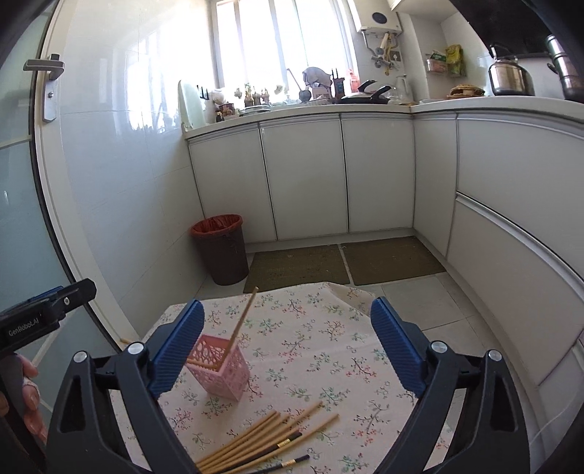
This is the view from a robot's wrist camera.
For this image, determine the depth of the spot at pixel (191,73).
I'd say 100.3 cm.
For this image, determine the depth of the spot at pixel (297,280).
I'd say 105.6 cm.
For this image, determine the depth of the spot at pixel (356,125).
I'd say 97.1 cm.
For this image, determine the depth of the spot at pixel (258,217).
I'd say 122.0 cm.
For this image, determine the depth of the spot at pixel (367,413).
I'd say 26.1 cm.
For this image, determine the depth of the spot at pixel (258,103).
I'd say 144.1 cm.
